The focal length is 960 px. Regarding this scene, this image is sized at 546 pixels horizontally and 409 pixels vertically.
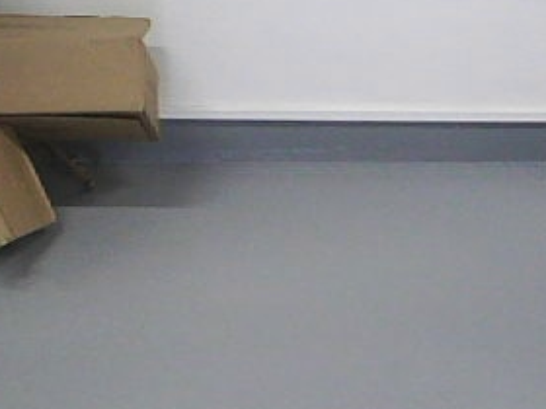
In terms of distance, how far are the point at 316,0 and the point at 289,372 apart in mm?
913

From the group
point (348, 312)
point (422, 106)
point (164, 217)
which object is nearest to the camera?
point (348, 312)

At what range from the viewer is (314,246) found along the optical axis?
78.74 inches

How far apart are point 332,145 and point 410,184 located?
8.82 inches

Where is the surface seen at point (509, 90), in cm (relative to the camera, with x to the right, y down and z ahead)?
(55.7, -27.0, 225.0)

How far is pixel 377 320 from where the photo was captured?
1762mm

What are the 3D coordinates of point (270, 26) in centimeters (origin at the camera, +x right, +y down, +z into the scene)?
(-0.6, -40.2, 219.6)

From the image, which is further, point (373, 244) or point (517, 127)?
point (517, 127)

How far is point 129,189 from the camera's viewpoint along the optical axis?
224.3 centimetres

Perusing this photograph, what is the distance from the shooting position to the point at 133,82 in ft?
6.42

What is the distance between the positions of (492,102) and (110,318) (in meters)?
1.05

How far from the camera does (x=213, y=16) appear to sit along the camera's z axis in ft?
7.19

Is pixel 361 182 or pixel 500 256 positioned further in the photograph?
pixel 361 182

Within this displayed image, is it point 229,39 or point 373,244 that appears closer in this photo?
point 373,244

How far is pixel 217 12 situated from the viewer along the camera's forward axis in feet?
7.17

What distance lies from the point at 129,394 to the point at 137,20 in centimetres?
88.9

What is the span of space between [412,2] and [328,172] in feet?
1.45

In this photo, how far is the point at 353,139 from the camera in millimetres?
2329

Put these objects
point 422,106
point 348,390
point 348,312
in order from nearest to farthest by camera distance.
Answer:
point 348,390 → point 348,312 → point 422,106

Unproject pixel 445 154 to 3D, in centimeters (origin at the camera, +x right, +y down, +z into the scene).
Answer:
(42.1, -12.2, 233.9)

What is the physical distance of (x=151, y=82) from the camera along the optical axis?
2.06m

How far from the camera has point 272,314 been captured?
1.78 m

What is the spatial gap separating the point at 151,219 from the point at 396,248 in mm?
537
